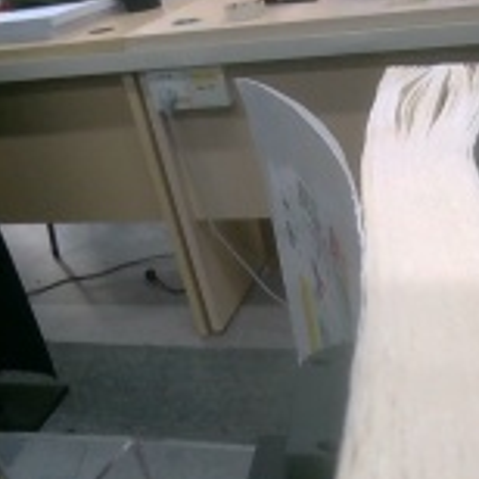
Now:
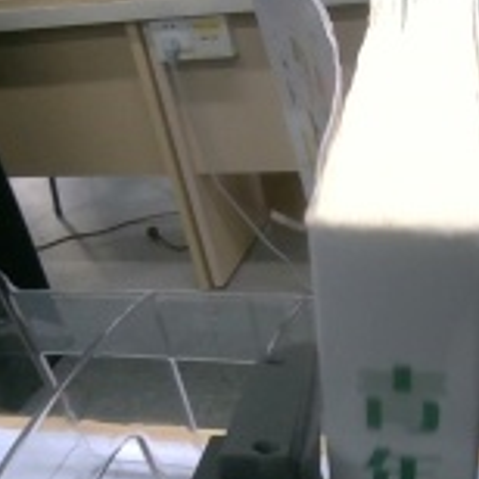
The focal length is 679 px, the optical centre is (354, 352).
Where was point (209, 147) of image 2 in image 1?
[207, 194]
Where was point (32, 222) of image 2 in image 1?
[28, 267]
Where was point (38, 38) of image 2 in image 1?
[34, 89]
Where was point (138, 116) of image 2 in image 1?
[134, 164]
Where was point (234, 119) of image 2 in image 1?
[232, 167]
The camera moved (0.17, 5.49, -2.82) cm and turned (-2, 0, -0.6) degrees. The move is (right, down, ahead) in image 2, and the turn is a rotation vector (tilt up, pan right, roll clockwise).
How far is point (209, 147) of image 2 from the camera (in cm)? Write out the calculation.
Same point in image 1: (207, 194)
Lens distortion: small
With the camera's turn undone = (207, 194) rotated by (2, 0, 0.6) degrees = (208, 167)
Disparity in y = 167 - 147 = 20 px
Pixels from centre = 167 - 352 = -185 px
Depth = (focal length × move down - pixels from centre × move ahead) / disparity = (679 × 5.49 - (-185) × (-2.82)) / 20 = (3727.71 - 521.7) / 20 = 3206.01 / 20 = 160.3 cm
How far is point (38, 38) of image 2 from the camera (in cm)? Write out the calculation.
Same point in image 1: (34, 89)
Lens distortion: small
With the camera's turn undone = (34, 89) rotated by (2, 0, 0.6) degrees = (32, 58)
Disparity in y = 58 - 38 = 20 px
Pixels from centre = 58 - 352 = -294 px
Depth = (focal length × move down - pixels from centre × move ahead) / disparity = (679 × 5.49 - (-294) × (-2.82)) / 20 = (3727.71 - 829.08) / 20 = 2898.63 / 20 = 144.9 cm
